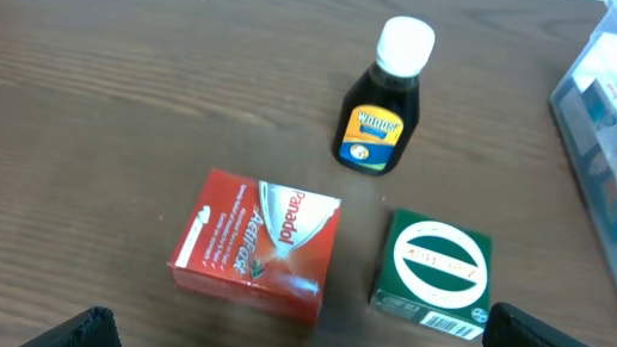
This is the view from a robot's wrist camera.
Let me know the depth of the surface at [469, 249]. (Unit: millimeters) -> approximately 241 millimeters
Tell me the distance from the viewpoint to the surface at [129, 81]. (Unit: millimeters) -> approximately 335 millimeters
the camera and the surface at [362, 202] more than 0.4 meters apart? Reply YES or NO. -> NO
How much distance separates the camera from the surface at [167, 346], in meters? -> approximately 0.206 meters
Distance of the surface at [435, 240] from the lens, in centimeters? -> approximately 24.2 centimeters
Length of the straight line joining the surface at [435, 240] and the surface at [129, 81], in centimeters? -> approximately 28.1 centimeters
